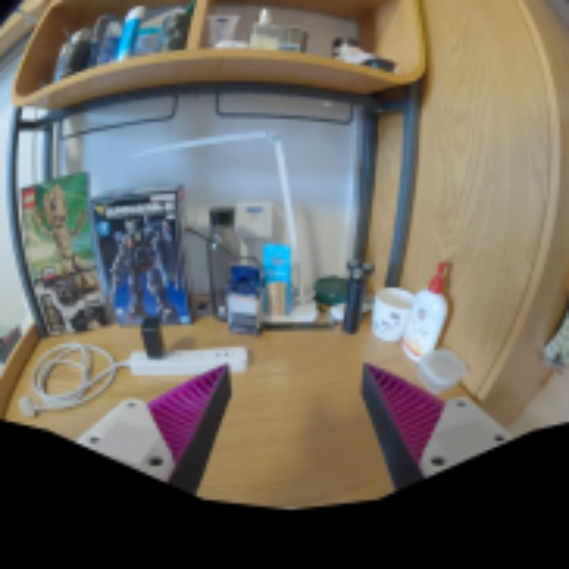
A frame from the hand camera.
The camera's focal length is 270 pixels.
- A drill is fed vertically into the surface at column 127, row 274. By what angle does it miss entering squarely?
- about 88 deg
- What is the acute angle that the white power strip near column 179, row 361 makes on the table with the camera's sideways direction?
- about 12 deg
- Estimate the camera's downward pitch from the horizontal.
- about 27 deg
